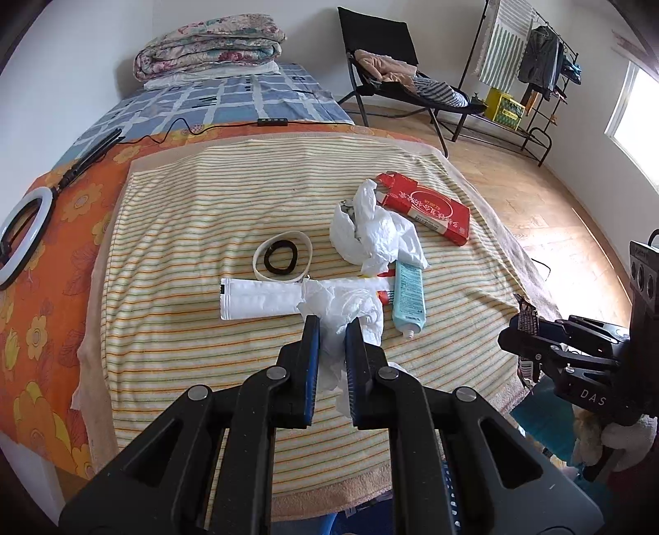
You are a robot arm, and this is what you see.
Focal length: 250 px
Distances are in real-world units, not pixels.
Input: Calculate the distance from the spot at column 218, row 131 to the spot at column 450, row 136. No need to be exact.
Output: Roughly 6 ft.
Input: In this picture, how far from the camera is the spot at column 368, row 117? No need to be exact.
Output: Roughly 5 ft.
Input: So how far is the spot at column 513, row 99 from the spot at column 368, row 117? No need to be exact.
Output: Roughly 5 ft.
